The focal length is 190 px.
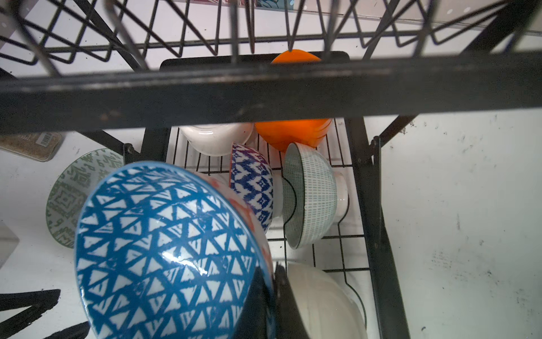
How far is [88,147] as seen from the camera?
321mm

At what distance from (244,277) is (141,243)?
7.3 centimetres

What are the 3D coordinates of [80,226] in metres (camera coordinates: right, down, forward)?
(-0.103, 0.031, 0.104)

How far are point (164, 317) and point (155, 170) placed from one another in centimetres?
9.6

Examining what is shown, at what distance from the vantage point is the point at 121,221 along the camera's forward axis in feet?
0.39

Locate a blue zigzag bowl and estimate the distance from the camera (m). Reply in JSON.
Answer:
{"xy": [252, 188], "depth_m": 0.175}

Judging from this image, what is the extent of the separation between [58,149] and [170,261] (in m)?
0.35

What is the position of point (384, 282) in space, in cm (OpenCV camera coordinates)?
(12.1, 11.4, 20.0)

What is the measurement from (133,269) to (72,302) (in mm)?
234

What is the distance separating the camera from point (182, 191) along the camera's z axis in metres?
0.12

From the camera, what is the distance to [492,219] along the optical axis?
0.27 m

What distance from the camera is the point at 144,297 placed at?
0.410 ft

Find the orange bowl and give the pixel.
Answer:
[293,132]

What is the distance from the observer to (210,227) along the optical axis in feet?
0.44

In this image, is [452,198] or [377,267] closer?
[377,267]

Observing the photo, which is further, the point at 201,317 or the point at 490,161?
the point at 490,161

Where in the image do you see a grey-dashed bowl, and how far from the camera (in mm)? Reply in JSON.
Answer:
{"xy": [310, 193], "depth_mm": 169}

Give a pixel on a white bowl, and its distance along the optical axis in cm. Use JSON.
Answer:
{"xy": [322, 299], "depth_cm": 15.7}

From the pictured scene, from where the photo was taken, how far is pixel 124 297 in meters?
0.12

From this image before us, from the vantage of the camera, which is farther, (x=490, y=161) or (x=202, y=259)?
(x=490, y=161)

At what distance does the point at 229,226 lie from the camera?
0.423 feet

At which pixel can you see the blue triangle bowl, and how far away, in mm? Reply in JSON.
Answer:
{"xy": [164, 252], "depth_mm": 136}
